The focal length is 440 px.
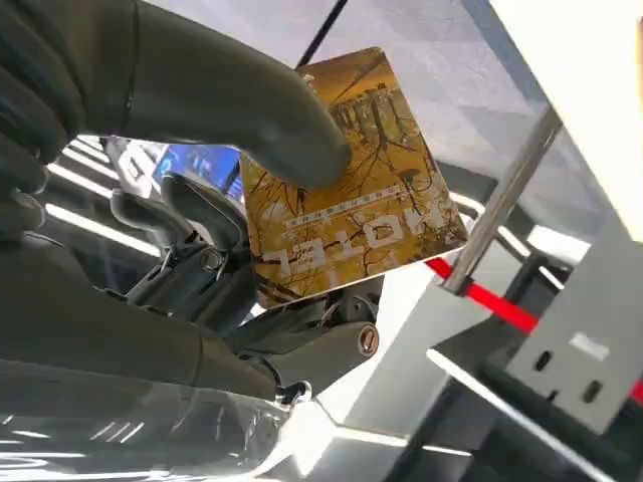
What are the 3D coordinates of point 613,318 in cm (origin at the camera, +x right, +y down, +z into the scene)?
(58.0, 15.5, 83.3)

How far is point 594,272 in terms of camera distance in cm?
88.3

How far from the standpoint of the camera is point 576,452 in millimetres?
766

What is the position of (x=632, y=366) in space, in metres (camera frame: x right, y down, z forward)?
(0.588, 0.237, 0.789)

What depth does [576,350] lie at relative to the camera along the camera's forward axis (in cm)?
84.0

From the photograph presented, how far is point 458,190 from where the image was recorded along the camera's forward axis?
9.549ft

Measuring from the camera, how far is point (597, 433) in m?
0.768

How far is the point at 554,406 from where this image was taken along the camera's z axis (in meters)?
0.816

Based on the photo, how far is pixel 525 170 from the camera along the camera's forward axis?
1299mm

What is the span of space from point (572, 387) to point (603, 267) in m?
0.258

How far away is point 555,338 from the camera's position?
2.840 ft

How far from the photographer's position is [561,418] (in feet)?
2.634

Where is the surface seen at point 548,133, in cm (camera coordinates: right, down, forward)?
(68.6, -32.7, 128.6)
